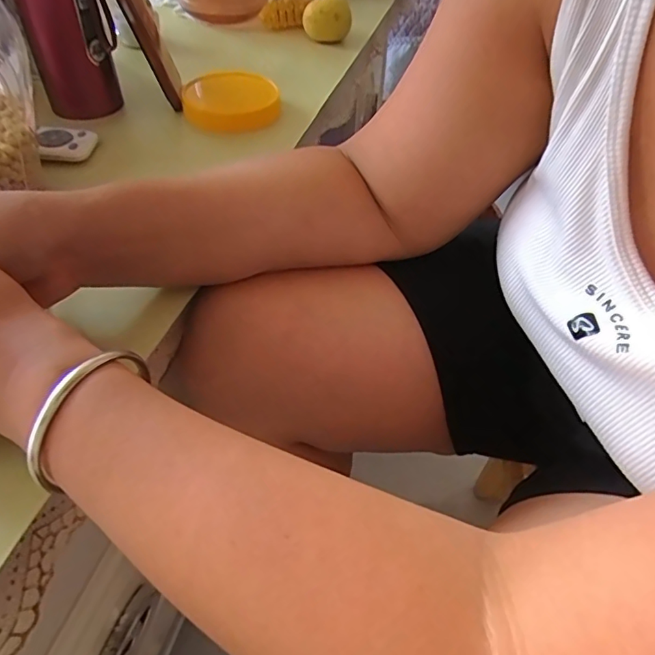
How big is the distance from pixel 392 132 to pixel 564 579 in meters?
0.272

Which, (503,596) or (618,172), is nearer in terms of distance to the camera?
(503,596)

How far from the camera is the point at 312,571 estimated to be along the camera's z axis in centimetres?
16.1

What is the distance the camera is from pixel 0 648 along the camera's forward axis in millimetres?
240

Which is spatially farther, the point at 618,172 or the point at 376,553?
the point at 618,172

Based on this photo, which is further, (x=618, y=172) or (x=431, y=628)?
(x=618, y=172)

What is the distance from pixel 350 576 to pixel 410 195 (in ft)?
0.792

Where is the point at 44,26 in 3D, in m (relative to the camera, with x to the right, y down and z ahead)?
(-0.252, -0.269, 0.448)

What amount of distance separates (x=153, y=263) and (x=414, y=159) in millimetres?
173

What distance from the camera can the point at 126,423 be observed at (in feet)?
0.623

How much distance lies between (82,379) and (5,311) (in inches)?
1.90

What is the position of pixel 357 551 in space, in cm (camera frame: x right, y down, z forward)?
(1.0, 7.4, 16.6)

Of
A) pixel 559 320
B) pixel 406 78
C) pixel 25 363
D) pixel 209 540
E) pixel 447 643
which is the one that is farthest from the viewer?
pixel 406 78

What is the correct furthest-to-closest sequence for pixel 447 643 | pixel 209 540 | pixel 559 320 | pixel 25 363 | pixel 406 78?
1. pixel 406 78
2. pixel 559 320
3. pixel 25 363
4. pixel 209 540
5. pixel 447 643

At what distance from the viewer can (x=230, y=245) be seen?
12.29 inches

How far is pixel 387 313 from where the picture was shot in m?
0.347

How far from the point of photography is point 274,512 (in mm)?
173

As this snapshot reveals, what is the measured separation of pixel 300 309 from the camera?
330 mm

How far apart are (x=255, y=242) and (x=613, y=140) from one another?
0.200 metres

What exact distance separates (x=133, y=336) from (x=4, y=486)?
0.343ft

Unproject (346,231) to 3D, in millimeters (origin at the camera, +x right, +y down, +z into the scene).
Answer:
(13, -64, 338)

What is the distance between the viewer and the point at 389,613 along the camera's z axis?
0.500ft

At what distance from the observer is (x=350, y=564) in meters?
0.162
